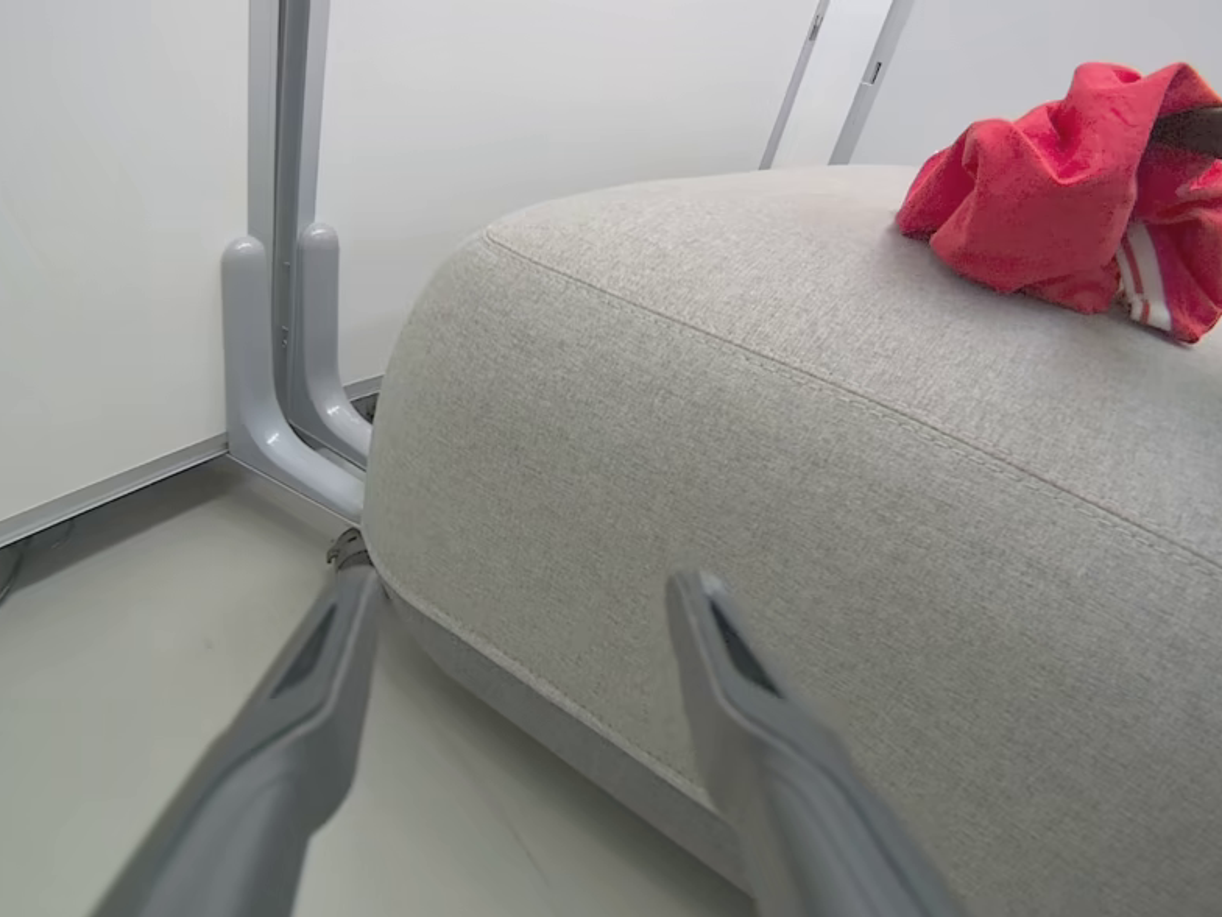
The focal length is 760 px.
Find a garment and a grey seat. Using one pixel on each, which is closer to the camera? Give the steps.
Garment: at (1073, 215), depth ≈ 31.8 cm
Grey seat: at (1143, 602), depth ≈ 25.8 cm
Comparison: 25.8 < 31.8
Closer: grey seat
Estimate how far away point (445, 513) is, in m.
0.42
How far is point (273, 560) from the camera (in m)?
0.65
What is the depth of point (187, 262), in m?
0.53
